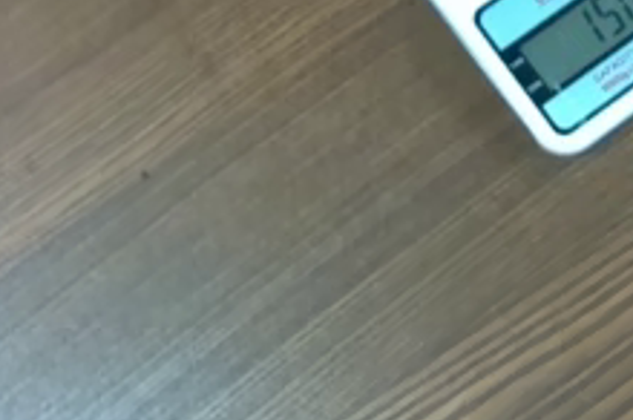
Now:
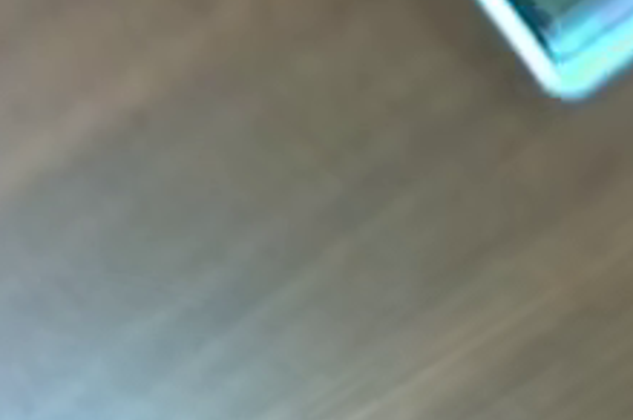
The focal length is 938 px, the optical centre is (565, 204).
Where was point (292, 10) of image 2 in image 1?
[296, 70]
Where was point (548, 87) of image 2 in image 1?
[545, 146]
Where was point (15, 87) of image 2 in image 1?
[27, 147]
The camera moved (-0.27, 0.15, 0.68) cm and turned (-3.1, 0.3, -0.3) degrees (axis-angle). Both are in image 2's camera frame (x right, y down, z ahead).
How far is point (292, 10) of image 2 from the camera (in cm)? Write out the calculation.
Match in image 1: (296, 70)
Lens distortion: small
With the camera's turn undone = (296, 70) rotated by (3.1, -0.3, 0.3) degrees = (289, 16)
Disparity in y = 16 − 10 = 6 px, too small to triangulate
Estimated depth ≈ 34.1 cm
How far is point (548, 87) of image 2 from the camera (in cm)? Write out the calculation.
Match in image 1: (545, 146)
Lens distortion: small
With the camera's turn undone = (545, 146) rotated by (3.1, -0.3, 0.3) degrees = (540, 95)
Disparity in x = 540 − 548 = -8 px, too small to triangulate
Estimated depth ≈ 32.3 cm
